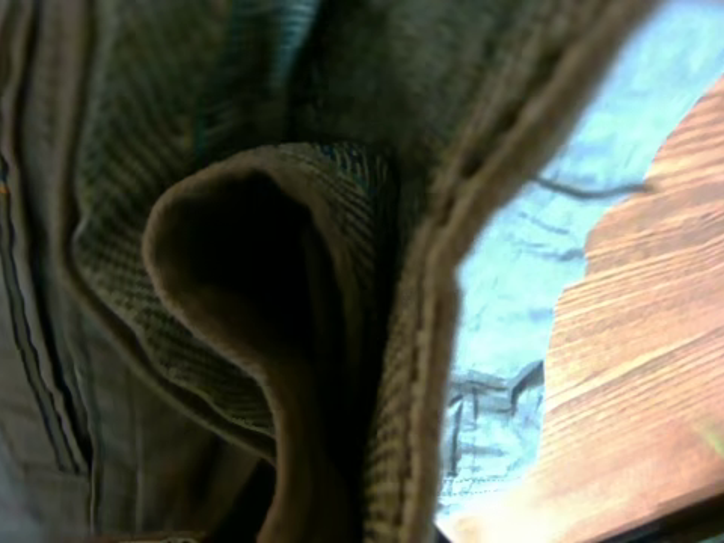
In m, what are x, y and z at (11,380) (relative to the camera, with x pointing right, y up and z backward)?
(-0.159, -0.050, -0.210)

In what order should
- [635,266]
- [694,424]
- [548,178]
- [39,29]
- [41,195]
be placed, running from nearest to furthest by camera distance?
[39,29] → [41,195] → [548,178] → [635,266] → [694,424]

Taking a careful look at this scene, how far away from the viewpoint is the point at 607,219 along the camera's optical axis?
0.841ft

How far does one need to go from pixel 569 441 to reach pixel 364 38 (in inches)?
11.61

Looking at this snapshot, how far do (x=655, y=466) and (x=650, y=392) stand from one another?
0.298 feet

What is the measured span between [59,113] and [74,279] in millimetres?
66

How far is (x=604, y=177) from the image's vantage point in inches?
9.56

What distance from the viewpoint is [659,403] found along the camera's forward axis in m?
0.349

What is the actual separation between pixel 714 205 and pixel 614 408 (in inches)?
5.70

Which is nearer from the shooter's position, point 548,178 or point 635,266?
point 548,178

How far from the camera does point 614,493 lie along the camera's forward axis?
1.295ft

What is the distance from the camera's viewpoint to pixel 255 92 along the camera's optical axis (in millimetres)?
186

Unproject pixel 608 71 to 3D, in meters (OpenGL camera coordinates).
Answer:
(0.103, 0.084, -0.212)

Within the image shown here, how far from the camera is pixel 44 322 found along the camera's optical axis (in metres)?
0.201

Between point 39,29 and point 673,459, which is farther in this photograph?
point 673,459

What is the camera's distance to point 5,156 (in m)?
0.168

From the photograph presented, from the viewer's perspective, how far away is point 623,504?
16.04 inches
